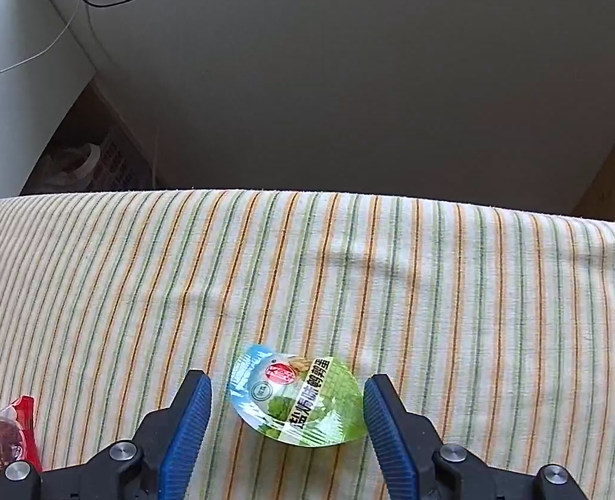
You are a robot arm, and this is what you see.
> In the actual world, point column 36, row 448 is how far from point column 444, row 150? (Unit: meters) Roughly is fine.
Approximately 0.66 m.
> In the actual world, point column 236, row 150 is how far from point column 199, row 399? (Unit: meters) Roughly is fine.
Approximately 0.65 m.
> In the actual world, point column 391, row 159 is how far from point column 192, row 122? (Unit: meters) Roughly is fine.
Approximately 0.37 m.
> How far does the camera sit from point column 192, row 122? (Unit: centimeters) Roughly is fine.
Estimated at 64 cm.
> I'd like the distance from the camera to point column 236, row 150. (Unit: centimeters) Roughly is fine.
Maybe 69 cm.
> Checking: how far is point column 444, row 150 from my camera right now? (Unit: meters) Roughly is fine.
I'd estimate 0.60 m.
